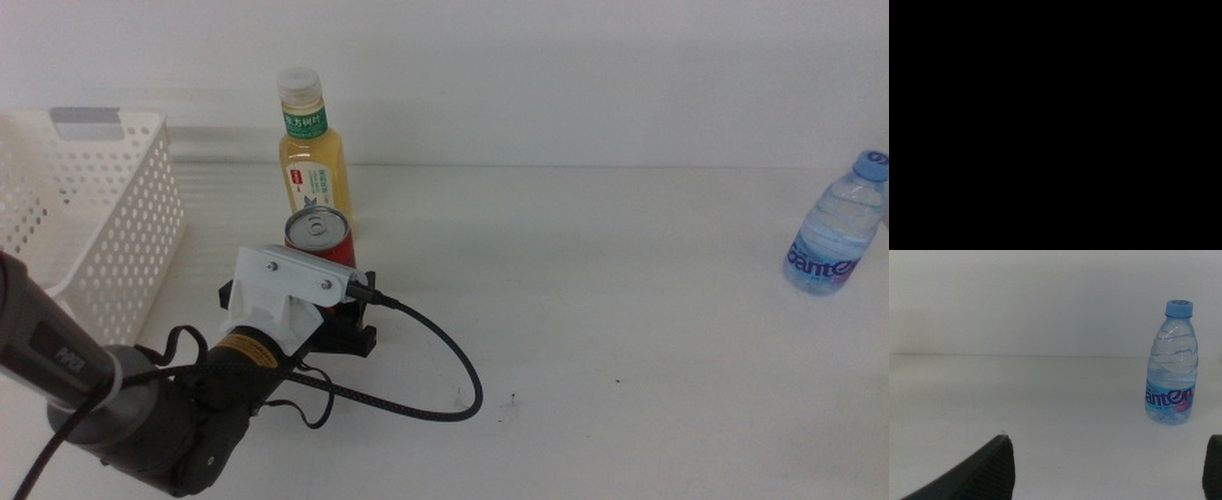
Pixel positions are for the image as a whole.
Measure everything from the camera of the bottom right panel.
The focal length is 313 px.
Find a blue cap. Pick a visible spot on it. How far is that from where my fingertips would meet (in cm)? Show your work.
Where the fingertips would meet: pixel (1110, 458), depth ≈ 11.9 cm
Blue cap: pixel (1179, 310), depth ≈ 37.8 cm
Ahead = object depth - fingertip depth = 37.8 - 11.9 = 25.9 cm
Right of the fingertips ≈ 9.8 cm
Down from the fingertips ≈ -10.9 cm
Distance = √(ahead² + right² + down²) = √(25.9² + 9.8² + (-10.9)²) = 29.8 cm
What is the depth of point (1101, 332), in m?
0.63
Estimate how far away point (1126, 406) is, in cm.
49.1
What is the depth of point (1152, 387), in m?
0.42
